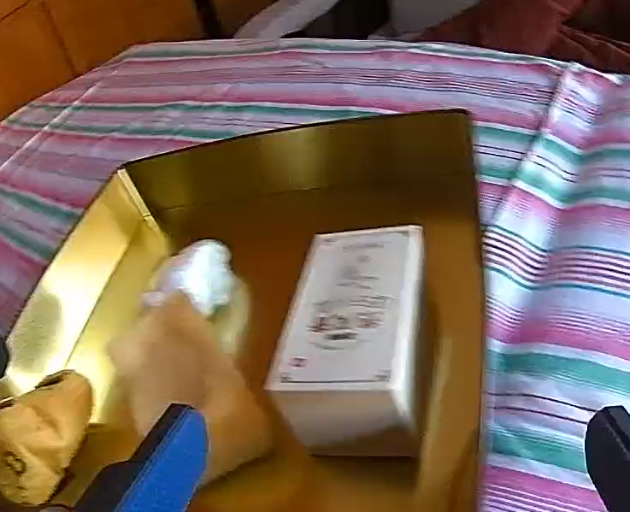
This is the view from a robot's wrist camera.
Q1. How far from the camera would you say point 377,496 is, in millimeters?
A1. I'd say 213 mm.

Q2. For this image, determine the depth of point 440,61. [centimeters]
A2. Close to 47 cm.

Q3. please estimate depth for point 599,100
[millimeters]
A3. It's 379 mm away.

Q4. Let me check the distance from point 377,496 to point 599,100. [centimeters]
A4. Looks like 36 cm.

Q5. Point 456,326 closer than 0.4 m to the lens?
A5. Yep

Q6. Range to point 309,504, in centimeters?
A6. It's 22 cm away.

